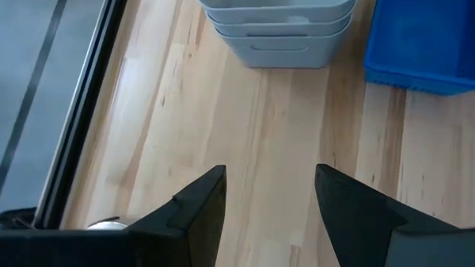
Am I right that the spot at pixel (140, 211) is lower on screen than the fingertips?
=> Yes.
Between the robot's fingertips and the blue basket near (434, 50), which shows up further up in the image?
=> The blue basket near (434, 50).
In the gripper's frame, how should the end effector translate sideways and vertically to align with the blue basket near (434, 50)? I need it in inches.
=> 7.8 in to the right, 1.8 in up.
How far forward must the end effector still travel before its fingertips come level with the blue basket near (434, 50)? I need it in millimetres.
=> 209 mm.
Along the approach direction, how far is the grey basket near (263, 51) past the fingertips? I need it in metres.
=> 0.197 m.
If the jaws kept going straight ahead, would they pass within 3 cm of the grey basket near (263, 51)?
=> No.
